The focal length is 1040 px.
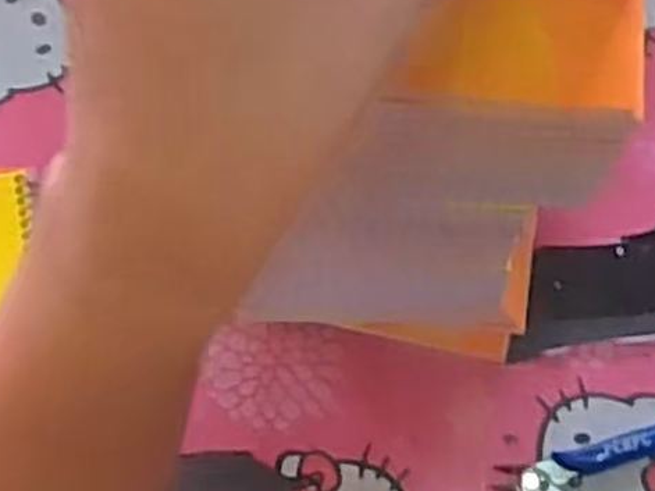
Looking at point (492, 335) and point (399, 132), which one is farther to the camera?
point (492, 335)

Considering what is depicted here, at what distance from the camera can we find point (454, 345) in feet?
1.711

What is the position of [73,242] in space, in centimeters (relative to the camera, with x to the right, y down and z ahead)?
(-5.1, -0.1, 21.9)

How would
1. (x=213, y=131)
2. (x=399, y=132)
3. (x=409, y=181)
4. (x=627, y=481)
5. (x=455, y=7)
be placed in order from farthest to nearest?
(x=627, y=481) > (x=409, y=181) > (x=399, y=132) > (x=455, y=7) > (x=213, y=131)

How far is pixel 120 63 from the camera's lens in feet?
0.641

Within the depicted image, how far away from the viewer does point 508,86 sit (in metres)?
0.279

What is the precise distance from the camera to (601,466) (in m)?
0.494

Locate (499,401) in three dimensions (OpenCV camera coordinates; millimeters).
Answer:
(85, 77, 510)

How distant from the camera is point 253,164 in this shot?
19.5 centimetres

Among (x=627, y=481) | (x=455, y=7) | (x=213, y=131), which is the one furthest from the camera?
(x=627, y=481)

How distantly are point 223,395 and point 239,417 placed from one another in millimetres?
14

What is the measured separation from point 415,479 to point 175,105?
351 millimetres

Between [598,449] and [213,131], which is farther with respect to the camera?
[598,449]

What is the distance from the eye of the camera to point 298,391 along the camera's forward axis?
1.733 feet

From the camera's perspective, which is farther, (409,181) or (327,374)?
(327,374)

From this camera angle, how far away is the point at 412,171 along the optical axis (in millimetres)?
324

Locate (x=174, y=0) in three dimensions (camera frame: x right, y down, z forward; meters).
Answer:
(-0.026, -0.042, 0.182)

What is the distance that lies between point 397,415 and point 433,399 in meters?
0.019

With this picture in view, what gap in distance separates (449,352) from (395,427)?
0.046 m

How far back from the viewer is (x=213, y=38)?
0.183m

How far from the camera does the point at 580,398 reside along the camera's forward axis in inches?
20.04

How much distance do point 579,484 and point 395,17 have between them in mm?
346

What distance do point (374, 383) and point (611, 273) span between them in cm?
13.5
